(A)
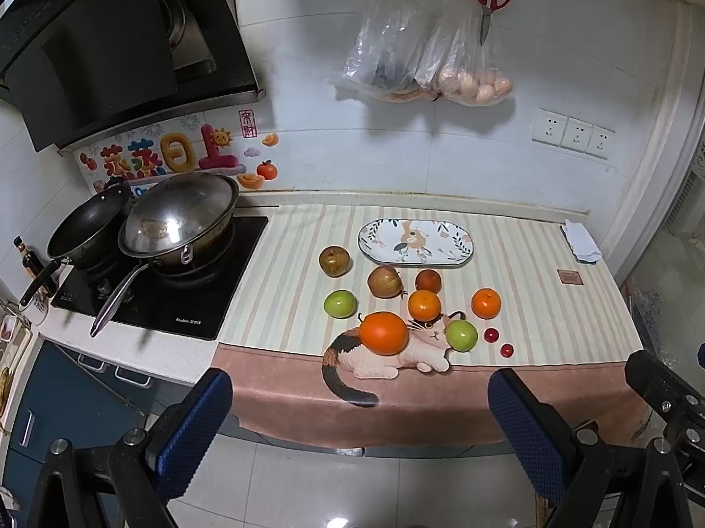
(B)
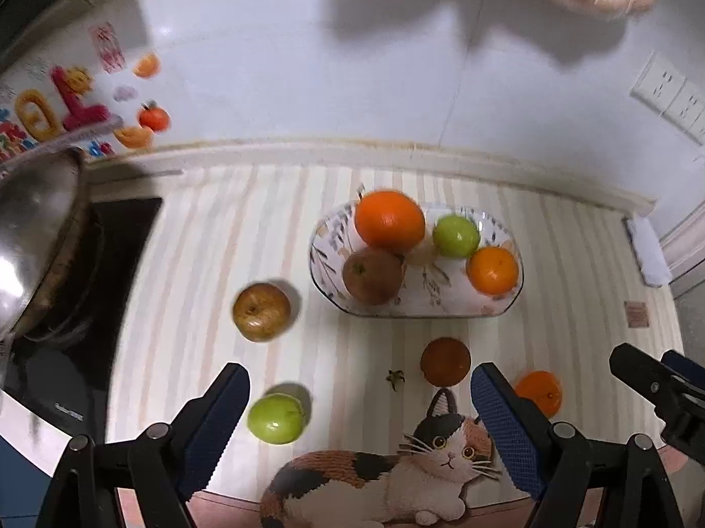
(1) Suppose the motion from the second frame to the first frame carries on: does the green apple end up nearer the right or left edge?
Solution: right
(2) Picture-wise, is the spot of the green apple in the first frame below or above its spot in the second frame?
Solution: above
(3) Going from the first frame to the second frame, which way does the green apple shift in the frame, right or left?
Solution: left
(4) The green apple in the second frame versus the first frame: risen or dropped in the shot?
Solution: dropped
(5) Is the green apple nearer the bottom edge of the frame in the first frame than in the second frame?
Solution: no
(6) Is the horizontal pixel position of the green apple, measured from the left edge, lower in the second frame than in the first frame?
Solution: yes
